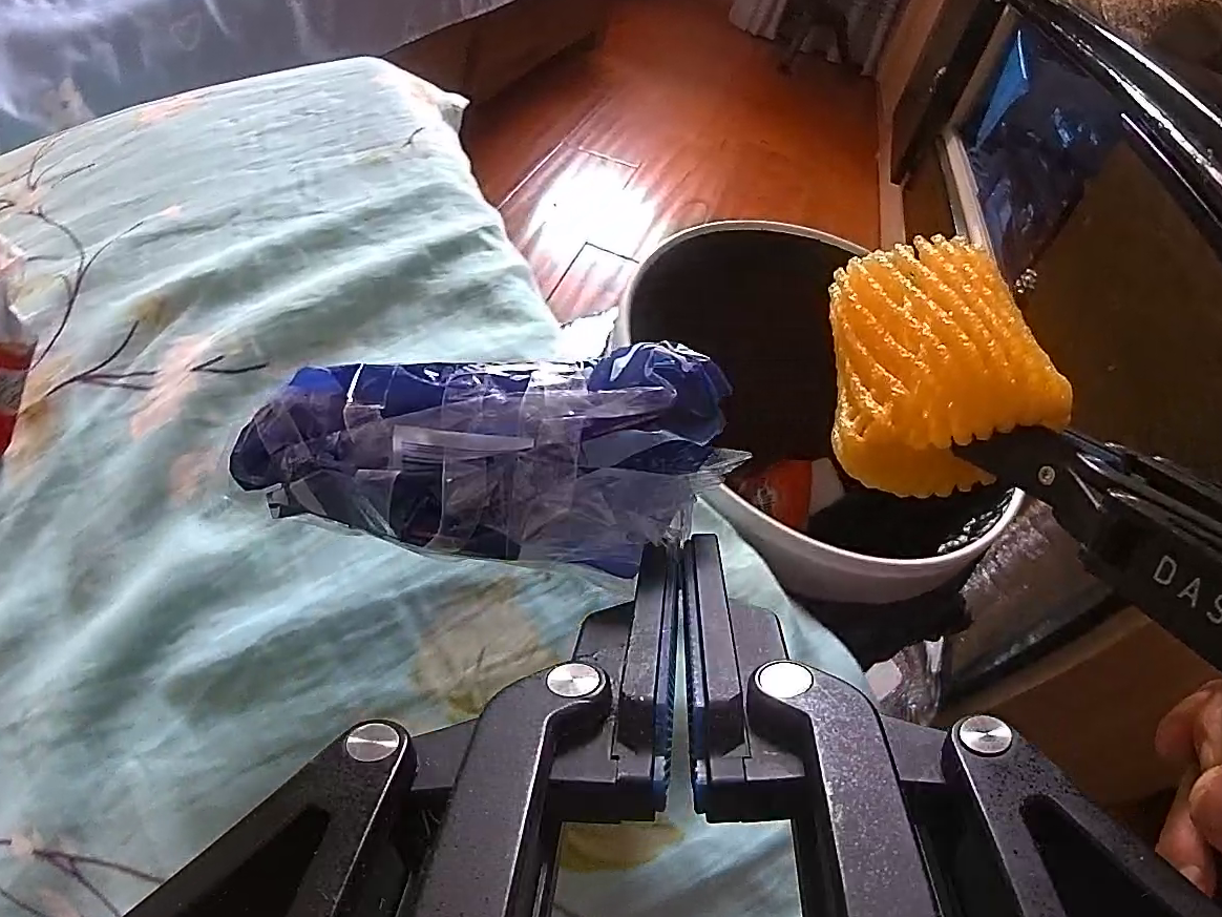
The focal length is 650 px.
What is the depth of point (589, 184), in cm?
116.2
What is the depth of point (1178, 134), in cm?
34.3
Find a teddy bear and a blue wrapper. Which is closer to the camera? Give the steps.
Teddy bear: at (1165, 6), depth ≈ 54.1 cm
Blue wrapper: at (494, 461), depth ≈ 11.2 cm
Depths: 11.2 < 54.1
Answer: blue wrapper
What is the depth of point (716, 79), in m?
1.681
